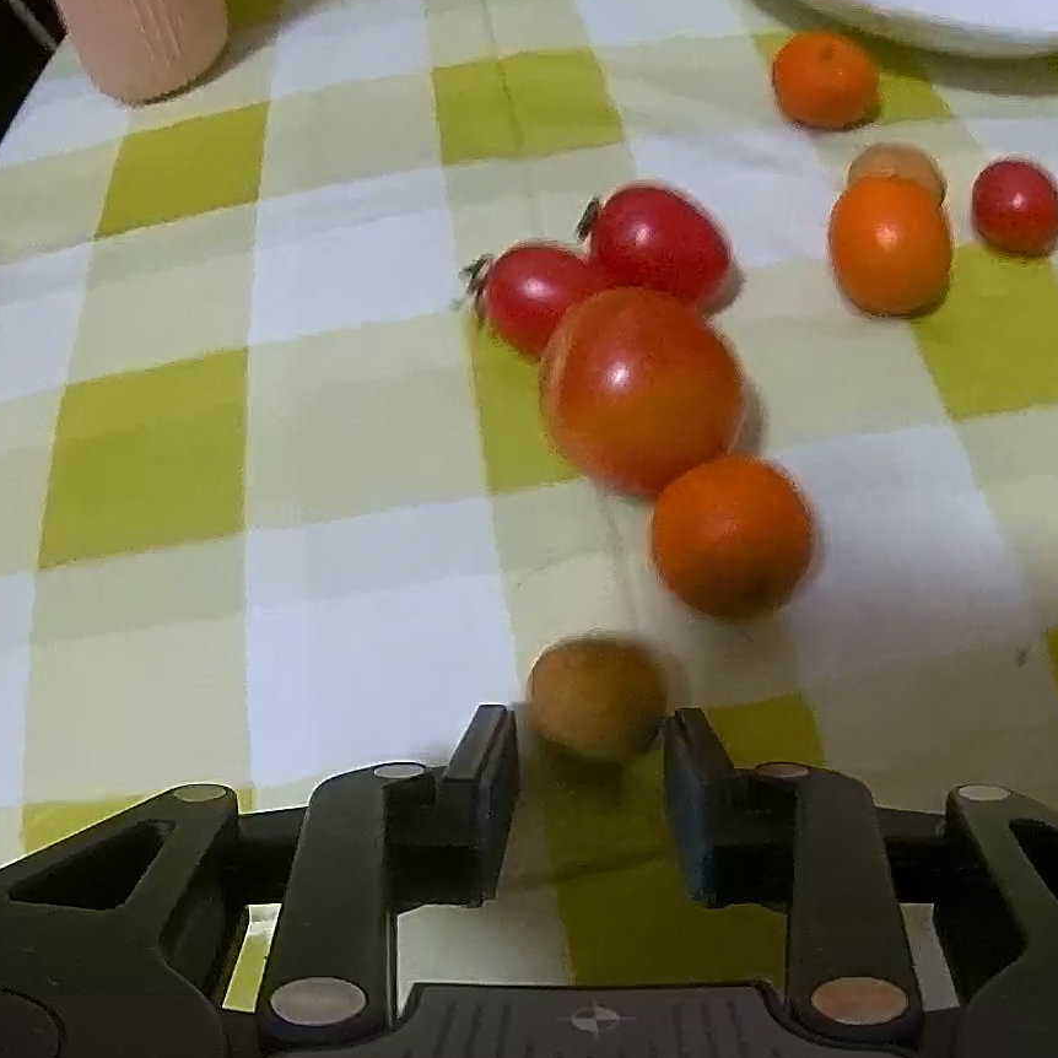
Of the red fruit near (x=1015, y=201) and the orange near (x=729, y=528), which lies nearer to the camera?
orange
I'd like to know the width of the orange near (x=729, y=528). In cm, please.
3
